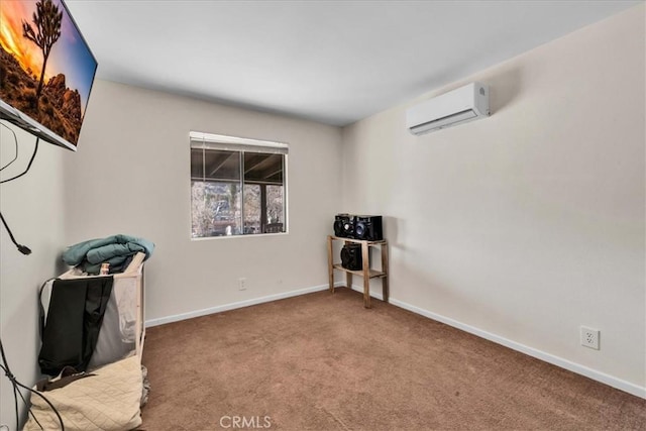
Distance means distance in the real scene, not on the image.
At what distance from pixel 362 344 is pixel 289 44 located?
7.64ft

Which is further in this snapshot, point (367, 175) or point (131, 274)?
point (367, 175)

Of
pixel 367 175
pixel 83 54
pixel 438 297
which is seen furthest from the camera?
pixel 367 175

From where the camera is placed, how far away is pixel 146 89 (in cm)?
277

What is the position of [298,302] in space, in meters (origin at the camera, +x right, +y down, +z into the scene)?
(-0.29, 1.02, 3.48)

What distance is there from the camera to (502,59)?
7.54 feet

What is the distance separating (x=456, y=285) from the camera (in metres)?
2.76

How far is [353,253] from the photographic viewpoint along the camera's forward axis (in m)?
3.56

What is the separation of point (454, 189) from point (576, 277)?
3.65ft

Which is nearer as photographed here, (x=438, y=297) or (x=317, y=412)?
(x=317, y=412)

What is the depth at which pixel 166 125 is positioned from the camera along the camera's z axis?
9.43ft

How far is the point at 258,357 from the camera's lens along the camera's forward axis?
87.7 inches

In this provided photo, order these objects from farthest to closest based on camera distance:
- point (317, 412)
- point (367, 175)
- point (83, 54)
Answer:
point (367, 175) → point (317, 412) → point (83, 54)

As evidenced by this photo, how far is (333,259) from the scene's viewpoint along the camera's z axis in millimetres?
4035

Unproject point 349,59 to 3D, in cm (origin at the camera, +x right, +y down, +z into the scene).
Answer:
(20, -119, 227)

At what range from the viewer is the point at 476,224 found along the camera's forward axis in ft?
8.47

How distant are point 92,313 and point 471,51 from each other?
9.93 ft

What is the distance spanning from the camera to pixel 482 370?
6.63 feet

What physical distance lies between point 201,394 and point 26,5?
1925 millimetres

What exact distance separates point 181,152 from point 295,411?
2.49 metres

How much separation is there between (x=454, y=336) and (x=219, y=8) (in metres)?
2.95

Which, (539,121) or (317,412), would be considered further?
(539,121)

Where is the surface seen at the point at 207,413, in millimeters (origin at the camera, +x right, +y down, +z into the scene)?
(-632, 1081, 1624)
